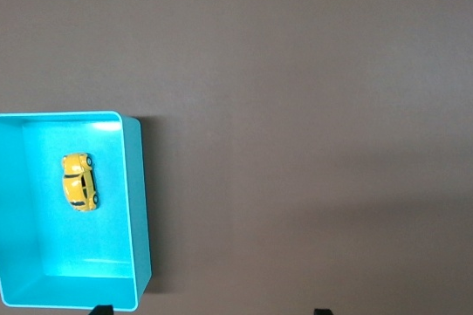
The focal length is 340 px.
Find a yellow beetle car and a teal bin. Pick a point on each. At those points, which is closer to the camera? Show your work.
Yellow beetle car: pixel (78, 185), depth ≈ 58.4 cm
Teal bin: pixel (61, 256), depth ≈ 65.8 cm
Comparison: 58.4 < 65.8
Answer: yellow beetle car
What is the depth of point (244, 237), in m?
0.62
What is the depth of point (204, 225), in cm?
61.9
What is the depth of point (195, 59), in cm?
55.4
